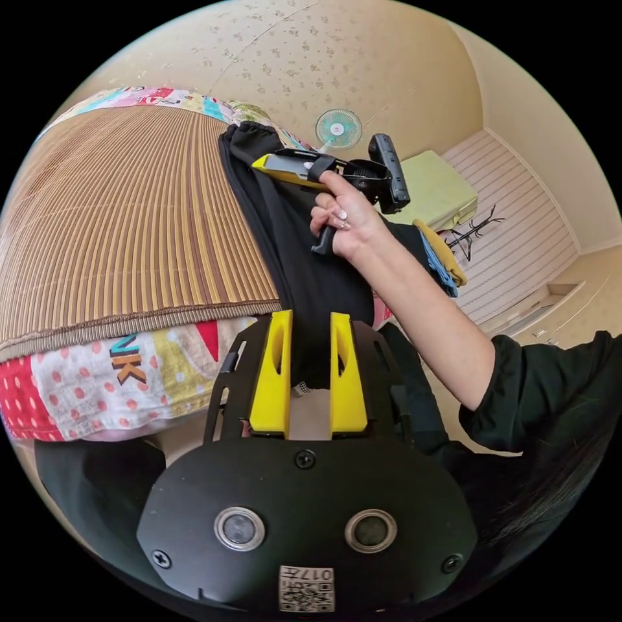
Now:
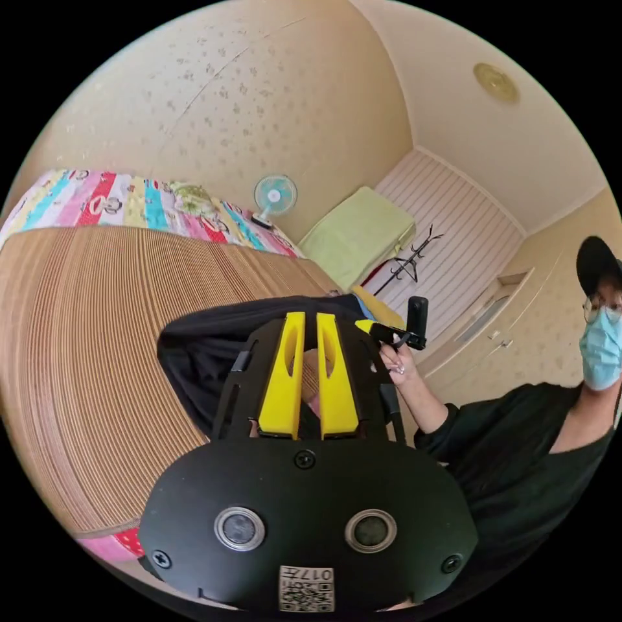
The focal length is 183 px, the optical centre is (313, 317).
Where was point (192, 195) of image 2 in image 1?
[251, 111]
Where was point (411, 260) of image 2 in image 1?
[467, 237]
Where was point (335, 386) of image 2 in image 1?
moved
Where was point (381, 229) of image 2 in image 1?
[444, 195]
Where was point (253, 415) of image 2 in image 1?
on the gripper
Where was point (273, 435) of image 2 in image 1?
on the gripper
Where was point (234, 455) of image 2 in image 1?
on the gripper
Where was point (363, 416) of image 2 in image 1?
on the gripper
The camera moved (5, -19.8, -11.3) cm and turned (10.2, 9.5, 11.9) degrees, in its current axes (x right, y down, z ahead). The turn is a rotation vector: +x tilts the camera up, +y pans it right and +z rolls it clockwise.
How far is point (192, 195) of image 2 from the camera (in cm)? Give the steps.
Match in image 1: (251, 111)
Lens distortion: too large to triangulate
Depth by eye: about 74.5 cm
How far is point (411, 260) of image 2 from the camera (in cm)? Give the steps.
Match in image 1: (467, 237)
Lens distortion: too large to triangulate
Depth by eye: about 193.5 cm
